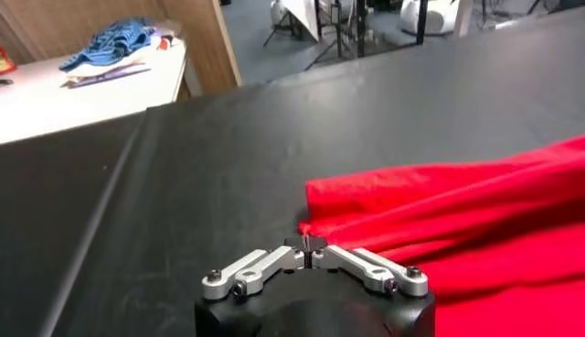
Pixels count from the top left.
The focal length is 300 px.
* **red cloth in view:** yes
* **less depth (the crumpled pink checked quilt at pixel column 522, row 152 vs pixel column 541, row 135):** can't see any crumpled pink checked quilt
